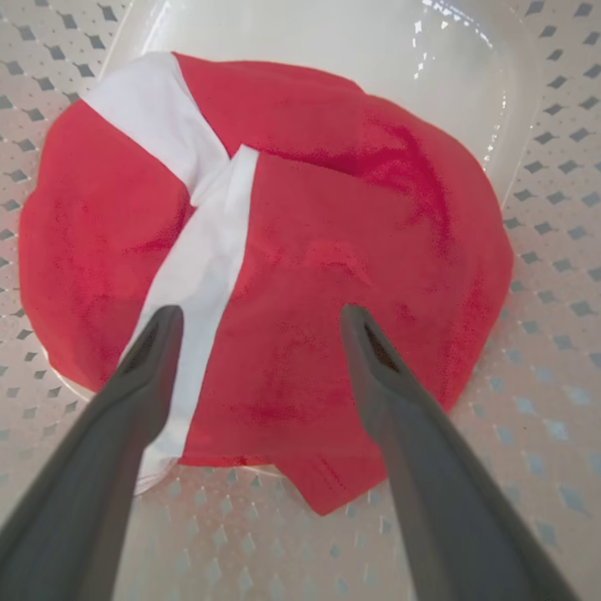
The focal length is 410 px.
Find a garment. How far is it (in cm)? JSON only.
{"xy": [251, 197], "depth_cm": 14.5}
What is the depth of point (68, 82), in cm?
17.0
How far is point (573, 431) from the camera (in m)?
0.111
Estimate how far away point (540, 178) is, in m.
0.153
